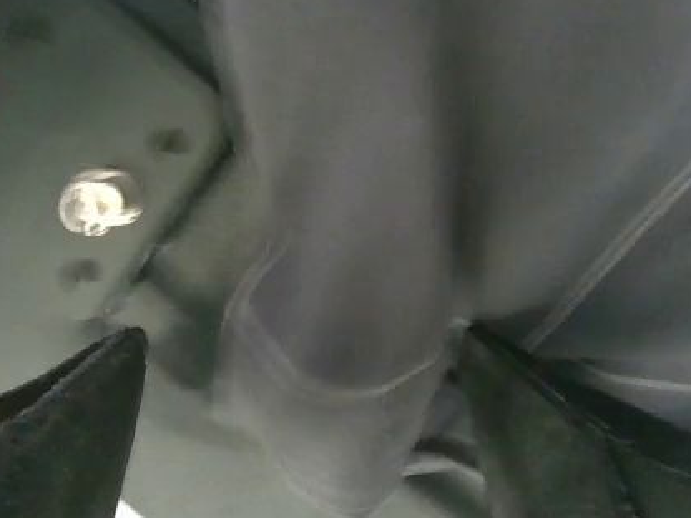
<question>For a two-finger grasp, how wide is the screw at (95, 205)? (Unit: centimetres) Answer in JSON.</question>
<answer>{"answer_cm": 2.0}</answer>
